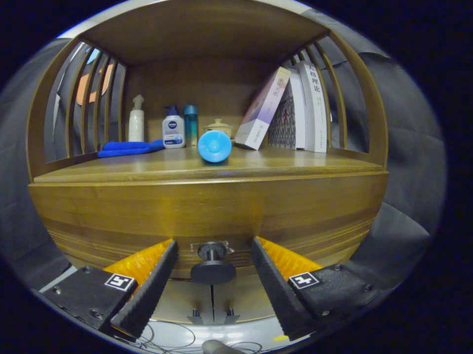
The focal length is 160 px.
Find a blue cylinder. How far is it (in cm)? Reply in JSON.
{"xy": [215, 143], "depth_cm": 14.2}
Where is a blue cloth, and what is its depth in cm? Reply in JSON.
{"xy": [124, 148], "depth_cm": 29.6}
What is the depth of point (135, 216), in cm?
12.1
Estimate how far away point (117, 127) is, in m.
0.385
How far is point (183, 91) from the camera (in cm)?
40.1
